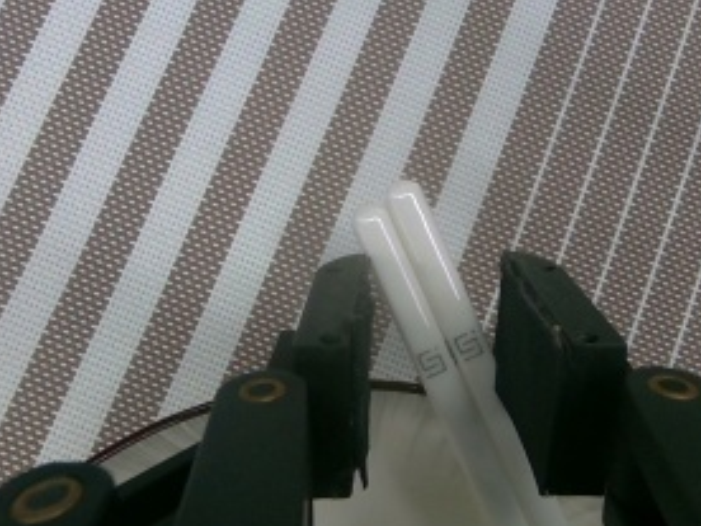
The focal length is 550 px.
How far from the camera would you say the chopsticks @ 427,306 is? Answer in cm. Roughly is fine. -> 11 centimeters
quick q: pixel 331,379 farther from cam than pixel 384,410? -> no
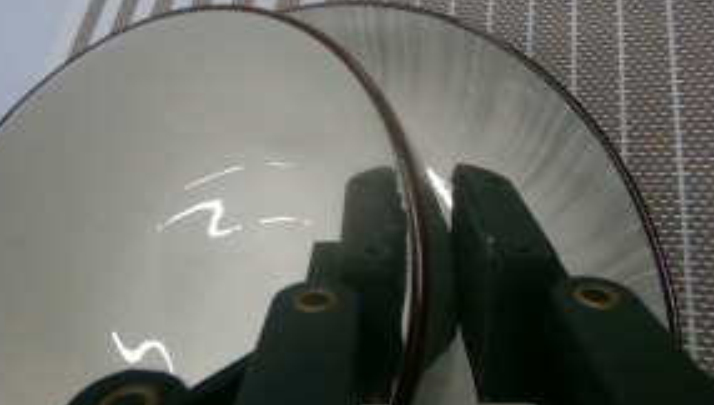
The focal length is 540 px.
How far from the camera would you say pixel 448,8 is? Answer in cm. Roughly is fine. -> 18 centimeters
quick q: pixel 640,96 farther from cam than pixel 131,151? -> yes
